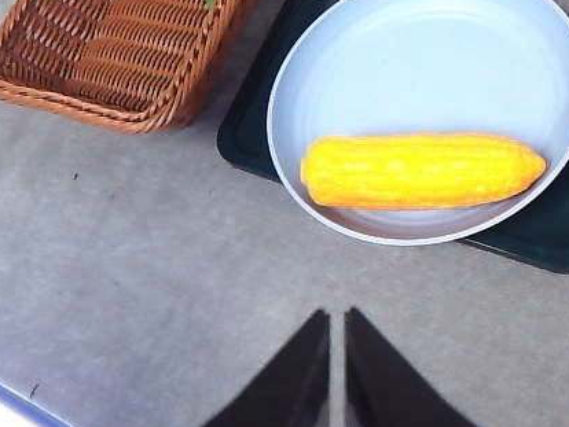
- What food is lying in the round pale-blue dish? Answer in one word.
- Corn
- Compute the depth of the light-blue plate at pixel (433, 43) in camera coordinates. In cm, please. No need to be exact. Return JSON.
- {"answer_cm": 41}
- Where along the depth axis is the orange-yellow corn at pixel (422, 170), counting from the camera in cm? No need to be exact. Return JSON.
- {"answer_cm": 34}
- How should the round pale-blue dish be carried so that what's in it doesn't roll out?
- Keep it level
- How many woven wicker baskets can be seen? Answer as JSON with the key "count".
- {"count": 1}
- Now determine: the surface at (22, 364) or the brown wicker basket at pixel (91, 56), which is farther from the camera? Return JSON.
- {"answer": "brown wicker basket at pixel (91, 56)"}
- Which is nearer to us in this shot, the surface at (533, 87) or the surface at (183, 243)? Return JSON.
- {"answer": "surface at (533, 87)"}
